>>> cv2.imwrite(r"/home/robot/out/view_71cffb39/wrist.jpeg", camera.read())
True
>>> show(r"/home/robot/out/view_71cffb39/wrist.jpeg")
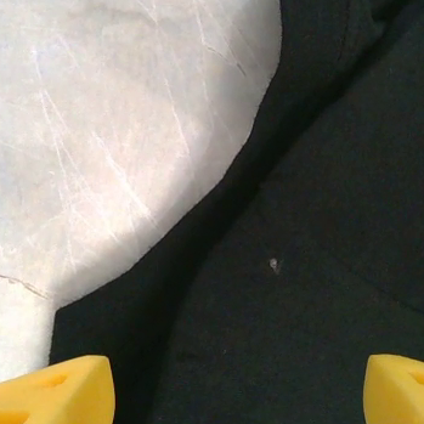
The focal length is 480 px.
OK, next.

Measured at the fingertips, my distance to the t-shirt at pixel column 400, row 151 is 12.1 cm.
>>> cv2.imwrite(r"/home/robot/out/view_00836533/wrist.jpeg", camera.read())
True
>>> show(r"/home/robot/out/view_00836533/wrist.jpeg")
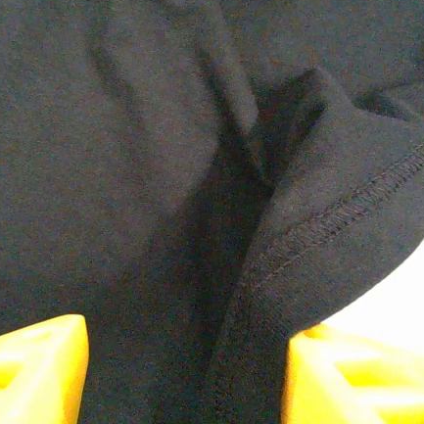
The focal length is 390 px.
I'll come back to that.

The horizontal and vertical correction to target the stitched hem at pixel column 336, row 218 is 3.7 cm to the right and 2.7 cm up.
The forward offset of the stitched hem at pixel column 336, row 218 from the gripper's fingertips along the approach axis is 1.0 cm.
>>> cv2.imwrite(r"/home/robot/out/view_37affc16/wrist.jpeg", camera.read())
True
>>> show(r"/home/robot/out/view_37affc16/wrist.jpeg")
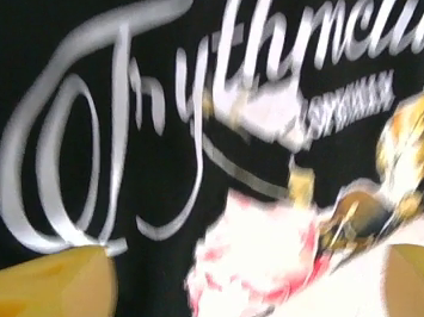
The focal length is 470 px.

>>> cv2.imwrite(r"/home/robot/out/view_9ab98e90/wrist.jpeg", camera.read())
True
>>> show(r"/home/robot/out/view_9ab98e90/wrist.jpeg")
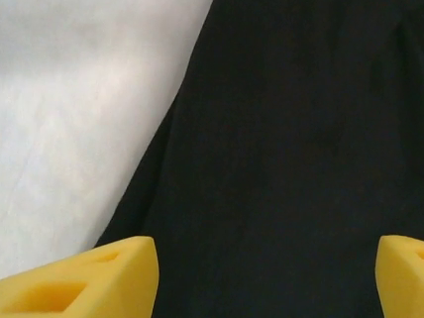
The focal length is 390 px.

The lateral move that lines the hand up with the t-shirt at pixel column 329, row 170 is 3.5 cm to the right.
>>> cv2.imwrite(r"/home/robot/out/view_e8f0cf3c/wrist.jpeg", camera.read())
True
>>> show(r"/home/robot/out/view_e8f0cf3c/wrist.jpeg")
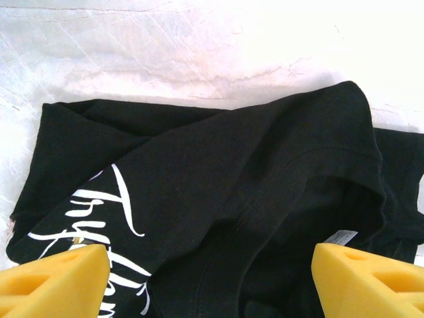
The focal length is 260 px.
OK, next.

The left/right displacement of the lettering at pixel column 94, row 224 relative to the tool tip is 6.9 cm to the left.
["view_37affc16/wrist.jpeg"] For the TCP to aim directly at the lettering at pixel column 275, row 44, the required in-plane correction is 1.0 cm to the right and 1.6 cm up.
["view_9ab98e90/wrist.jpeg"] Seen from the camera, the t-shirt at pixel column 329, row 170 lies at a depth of 21.0 cm.
